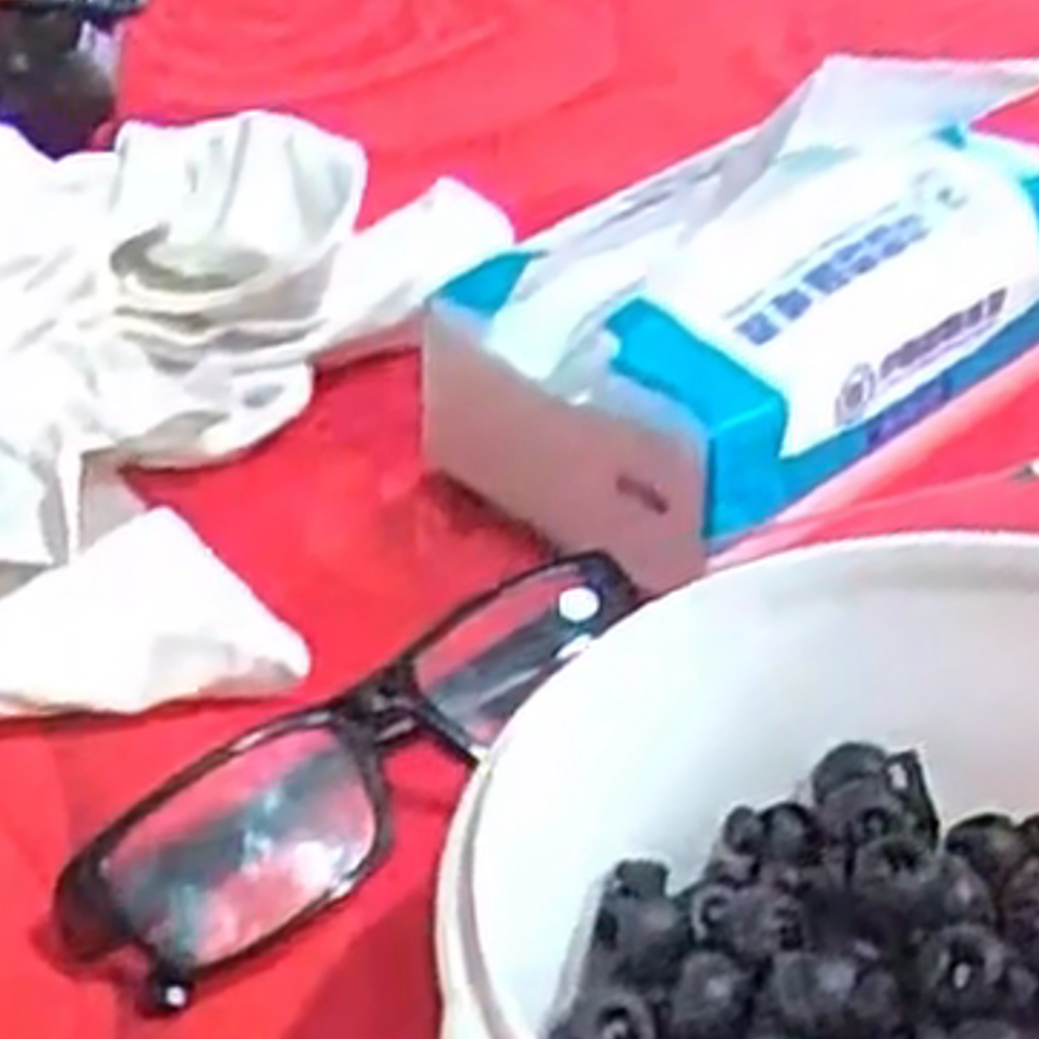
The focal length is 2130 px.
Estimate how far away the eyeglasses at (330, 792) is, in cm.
42.0
